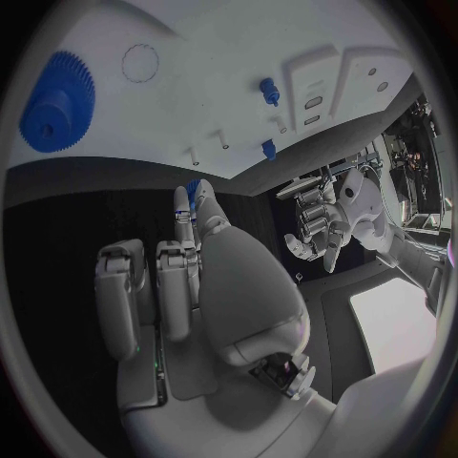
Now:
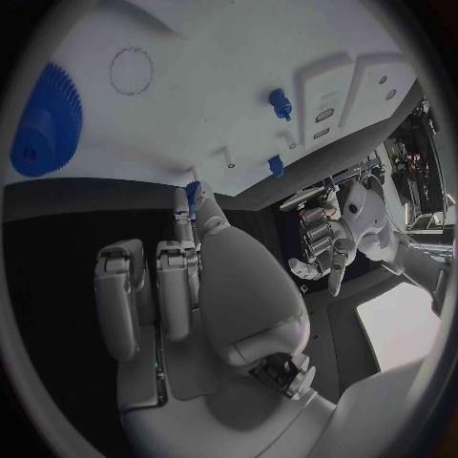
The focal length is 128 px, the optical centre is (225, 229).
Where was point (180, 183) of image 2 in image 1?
[179, 164]
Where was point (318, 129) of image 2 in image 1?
[308, 115]
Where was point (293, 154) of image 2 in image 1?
[285, 138]
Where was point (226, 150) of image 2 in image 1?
[221, 132]
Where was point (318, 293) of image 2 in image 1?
[312, 281]
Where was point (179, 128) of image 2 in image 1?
[179, 112]
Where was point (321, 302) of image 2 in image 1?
[315, 291]
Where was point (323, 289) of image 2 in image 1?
[318, 278]
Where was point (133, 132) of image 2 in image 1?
[139, 115]
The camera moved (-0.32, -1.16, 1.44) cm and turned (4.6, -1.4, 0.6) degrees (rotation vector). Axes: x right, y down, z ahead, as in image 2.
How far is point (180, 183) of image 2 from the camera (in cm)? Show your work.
In image 1: (179, 164)
Lens distortion: too large to triangulate
Depth by eye ≈ 15.8 cm
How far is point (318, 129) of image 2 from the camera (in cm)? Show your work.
In image 1: (308, 115)
Lens distortion: too large to triangulate
Depth by eye ≈ 11.5 cm
